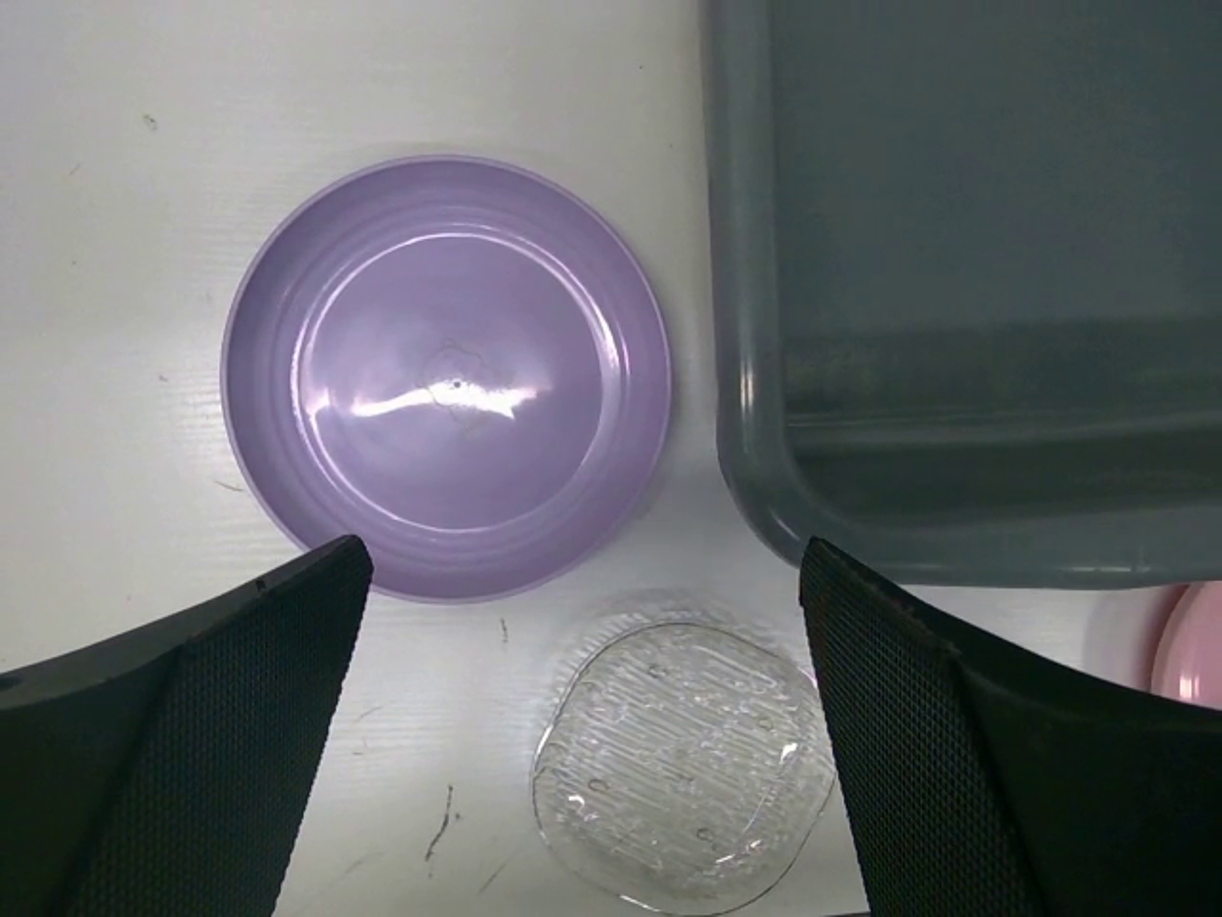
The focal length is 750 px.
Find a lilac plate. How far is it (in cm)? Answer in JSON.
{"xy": [447, 367], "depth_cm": 35.4}
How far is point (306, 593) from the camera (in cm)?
11.9
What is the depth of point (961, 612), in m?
0.39
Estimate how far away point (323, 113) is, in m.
0.34
